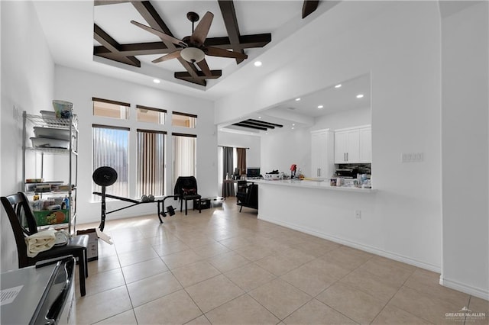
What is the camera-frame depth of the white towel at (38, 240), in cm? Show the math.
Edge pixels: (26, 248), (55, 235)
Real span parallel to the image plane ≈ 26.9 cm
Apparent span = √((55 - 26)² + (248 - 235)²) = 32 px
Focal length ≈ 200 px
Distance = focal length · real span / apparent span = 200 · 26.9 / 32 = 168.1 cm
